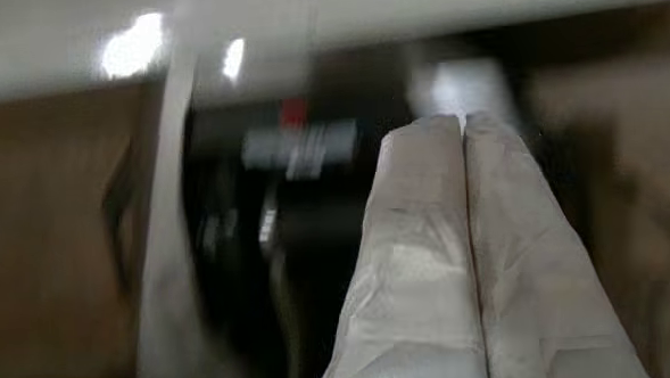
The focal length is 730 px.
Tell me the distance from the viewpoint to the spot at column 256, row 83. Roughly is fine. 31 in
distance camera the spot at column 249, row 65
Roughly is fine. 31 in
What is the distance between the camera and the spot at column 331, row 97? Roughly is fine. 30 in
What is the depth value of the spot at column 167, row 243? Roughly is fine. 34 in
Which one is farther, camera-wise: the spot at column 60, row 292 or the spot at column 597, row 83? the spot at column 60, row 292
